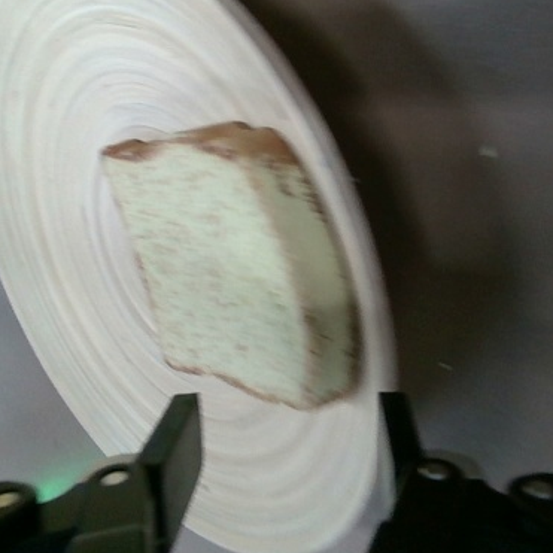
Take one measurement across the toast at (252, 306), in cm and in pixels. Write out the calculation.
True size ≈ 11.0 cm
Edges: (196, 129), (284, 404)
Size in the image = √((284 − 196)² + (404 − 129)²) = 289 px
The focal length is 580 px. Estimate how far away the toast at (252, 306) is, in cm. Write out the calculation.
Depth = focal length × true size ÷ size in the image = 580 × 11.0 ÷ 289 = 22.1 cm
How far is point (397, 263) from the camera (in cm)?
22.7
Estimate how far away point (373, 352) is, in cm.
19.7
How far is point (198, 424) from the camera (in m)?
0.16
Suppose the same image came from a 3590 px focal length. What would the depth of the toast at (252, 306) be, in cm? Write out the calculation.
Depth = focal length × true size ÷ size in the image = 3590 × 11.0 ÷ 289 = 136.6 cm
